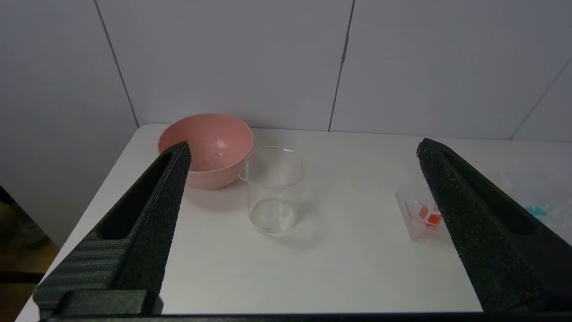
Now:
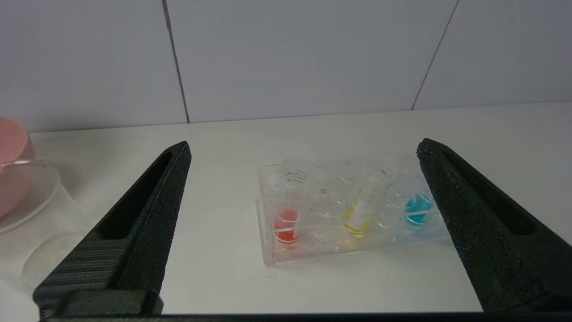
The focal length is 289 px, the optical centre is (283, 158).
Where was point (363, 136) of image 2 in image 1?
[469, 157]
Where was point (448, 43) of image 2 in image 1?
[556, 88]
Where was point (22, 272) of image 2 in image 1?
[248, 220]
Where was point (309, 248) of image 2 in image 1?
[440, 234]
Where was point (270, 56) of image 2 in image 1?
[406, 88]
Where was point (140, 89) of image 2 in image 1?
[304, 104]
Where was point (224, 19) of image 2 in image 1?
[381, 60]
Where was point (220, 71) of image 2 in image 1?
[366, 96]
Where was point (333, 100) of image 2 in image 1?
[445, 125]
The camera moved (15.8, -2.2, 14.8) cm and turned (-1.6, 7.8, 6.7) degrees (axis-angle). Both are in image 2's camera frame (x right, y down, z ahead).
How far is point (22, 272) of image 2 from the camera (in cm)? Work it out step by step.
In image 1: (248, 220)
Lens distortion: small
Without the rotation = (248, 220) rotated by (1.6, -7.8, -6.7) degrees = (215, 219)
Disparity in x = 215 - 22 = 193 px
Pixels from centre = 215 - 283 = -68 px
Depth = (focal length * move right - pixels from centre * move ahead) / disparity = (289 * 15.8 - (-68) * 14.8) / 193 = (4566.2 - (-1006.4)) / 193 = 5572.6 / 193 = 28.9 cm
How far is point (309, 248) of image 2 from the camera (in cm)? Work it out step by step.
In image 1: (440, 234)
Lens distortion: small
Without the rotation = (440, 234) rotated by (1.6, -7.8, -6.7) degrees = (398, 206)
Disparity in x = 398 - 309 = 89 px
Pixels from centre = 398 - 283 = 115 px
Depth = (focal length * move right - pixels from centre * move ahead) / disparity = (289 * 15.8 - 115 * 14.8) / 89 = (4566.2 - 1702) / 89 = 2864.2 / 89 = 32.2 cm
